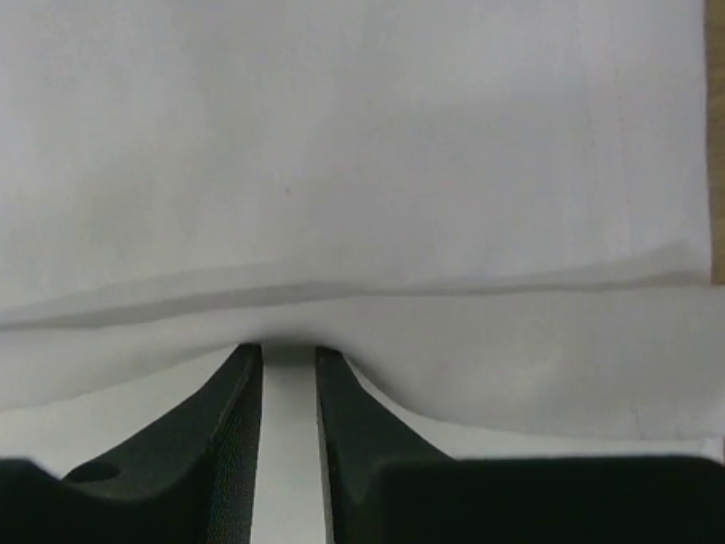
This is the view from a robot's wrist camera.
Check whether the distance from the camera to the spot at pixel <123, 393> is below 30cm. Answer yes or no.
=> yes
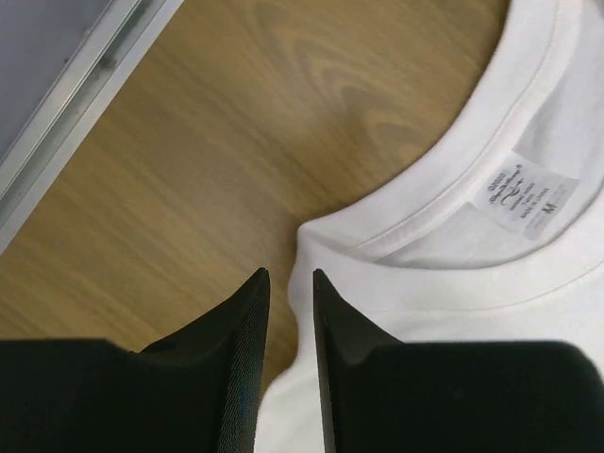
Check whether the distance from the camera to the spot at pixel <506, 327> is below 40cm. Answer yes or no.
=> yes
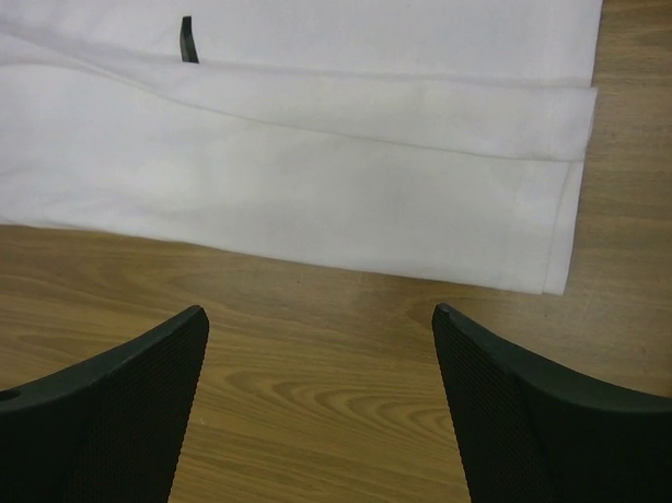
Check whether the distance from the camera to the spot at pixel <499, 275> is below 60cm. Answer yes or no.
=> yes
